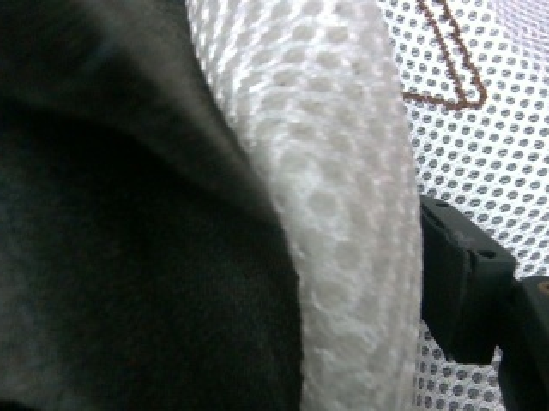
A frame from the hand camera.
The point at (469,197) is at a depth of 0.137 m.
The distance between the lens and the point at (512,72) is 0.137 m.
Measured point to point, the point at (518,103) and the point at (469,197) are 0.040 m apart.
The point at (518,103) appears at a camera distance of 0.136 m.
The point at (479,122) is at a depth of 0.138 m.
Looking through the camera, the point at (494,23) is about 0.139 m away.
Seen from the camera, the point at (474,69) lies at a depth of 0.139 m.
